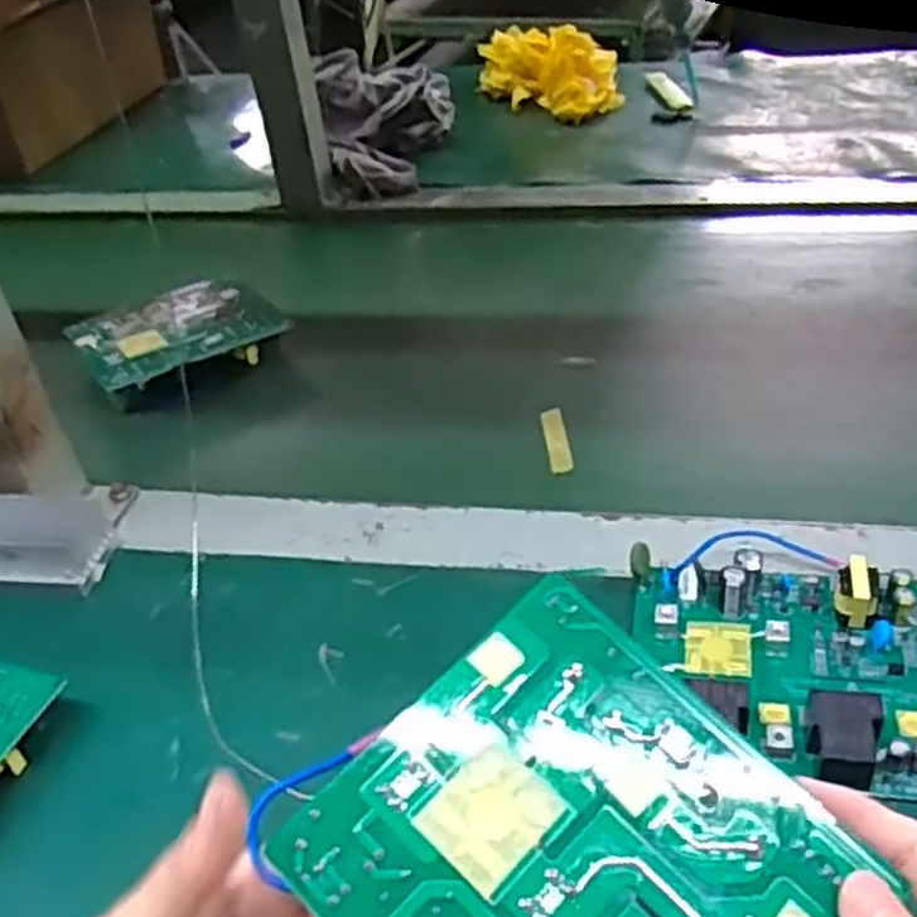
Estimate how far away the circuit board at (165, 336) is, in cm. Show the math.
Edge pixels: (86, 368), (269, 301)
Physical span ~ 13.9 cm
Span in pixels = sqrt((269 - 86)**2 + (368 - 301)**2) = 195 px
Focal length ~ 960 px
Distance = focal length * physical span / span in pixels = 960 * 13.9 / 195 = 68.4 cm
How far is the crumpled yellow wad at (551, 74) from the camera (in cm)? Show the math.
Edge pixels: (479, 74), (617, 73)
Physical span ~ 14.9 cm
Span in pixels = sqrt((617 - 479)**2 + (74 - 73)**2) = 138 px
Distance = focal length * physical span / span in pixels = 960 * 14.9 / 138 = 103.7 cm
